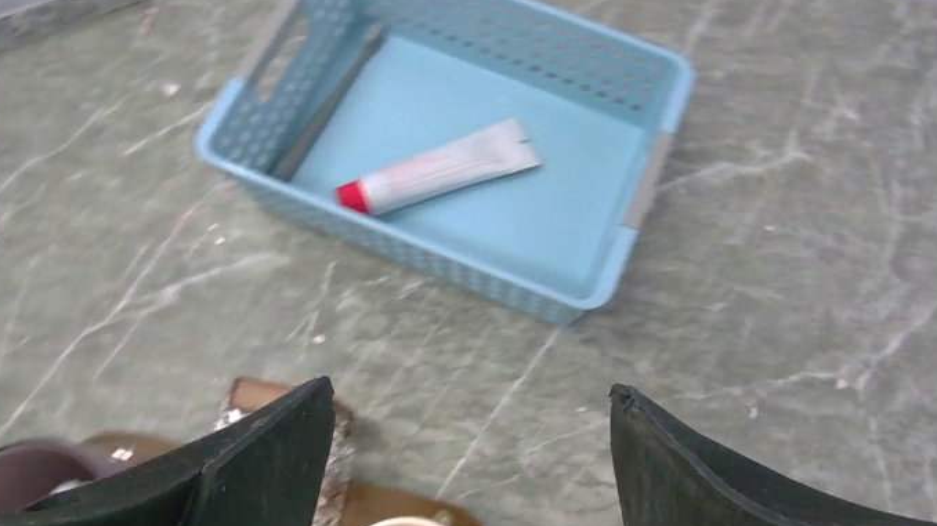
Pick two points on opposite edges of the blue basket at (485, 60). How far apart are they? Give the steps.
Physical span: about 29.7 cm
Opposite edges: (255, 46), (649, 203)
Span in pixels = sqrt((649 - 255)^2 + (203 - 46)^2) = 424 px
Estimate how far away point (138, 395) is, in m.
0.434
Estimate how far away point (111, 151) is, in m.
0.487
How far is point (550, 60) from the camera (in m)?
0.480
